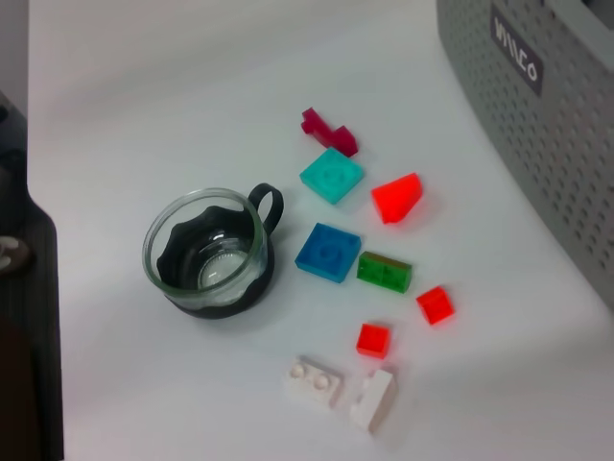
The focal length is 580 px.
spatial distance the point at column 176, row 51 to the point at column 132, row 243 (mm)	202
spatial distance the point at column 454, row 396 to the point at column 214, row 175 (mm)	234
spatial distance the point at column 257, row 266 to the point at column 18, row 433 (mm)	1011
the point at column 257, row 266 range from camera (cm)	33.9
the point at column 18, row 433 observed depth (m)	1.120
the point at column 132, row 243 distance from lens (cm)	42.0
